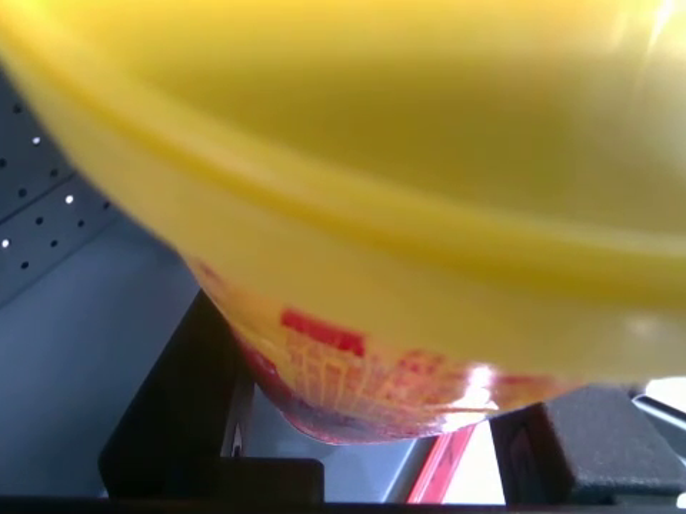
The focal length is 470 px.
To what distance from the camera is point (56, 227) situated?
319 mm

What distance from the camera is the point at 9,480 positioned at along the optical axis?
0.793 feet

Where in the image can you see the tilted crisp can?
(412,170)

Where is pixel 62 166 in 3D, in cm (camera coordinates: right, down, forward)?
(-19.0, -6.1, 30.7)

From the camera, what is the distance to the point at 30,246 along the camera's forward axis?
30.7cm

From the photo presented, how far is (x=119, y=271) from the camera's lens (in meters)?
0.332

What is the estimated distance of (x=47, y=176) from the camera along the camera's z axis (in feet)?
0.989

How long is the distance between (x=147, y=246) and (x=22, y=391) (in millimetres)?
127

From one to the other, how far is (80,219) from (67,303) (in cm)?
6.4

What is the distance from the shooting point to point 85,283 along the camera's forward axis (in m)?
0.322

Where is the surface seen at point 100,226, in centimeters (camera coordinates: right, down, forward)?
(-18.5, -2.3, 34.8)

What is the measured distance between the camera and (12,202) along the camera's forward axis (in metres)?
0.286

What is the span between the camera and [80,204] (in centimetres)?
33.0

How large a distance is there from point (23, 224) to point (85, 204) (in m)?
0.045

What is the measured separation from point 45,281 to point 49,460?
12.7 centimetres
